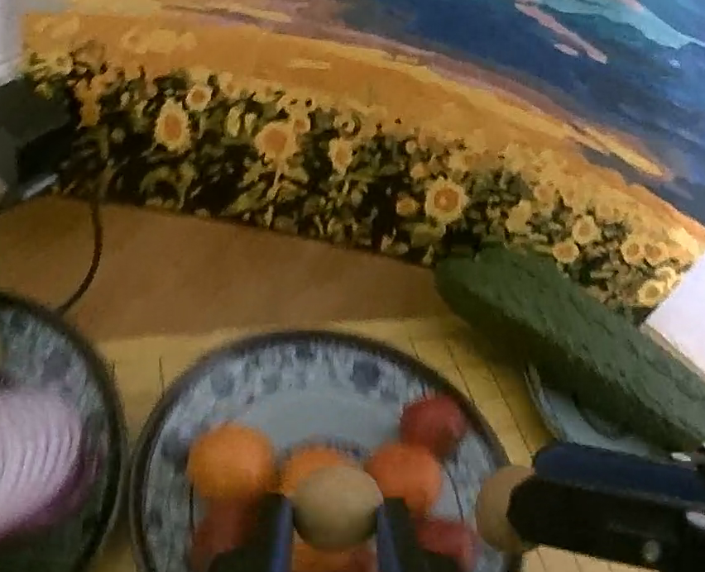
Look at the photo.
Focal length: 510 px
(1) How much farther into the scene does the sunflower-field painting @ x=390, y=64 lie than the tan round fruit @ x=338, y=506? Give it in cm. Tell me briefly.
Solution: 14.7 cm behind.
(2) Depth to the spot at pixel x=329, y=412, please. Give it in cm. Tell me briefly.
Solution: I'd estimate 23.6 cm.
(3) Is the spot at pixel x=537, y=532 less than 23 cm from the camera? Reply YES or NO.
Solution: YES
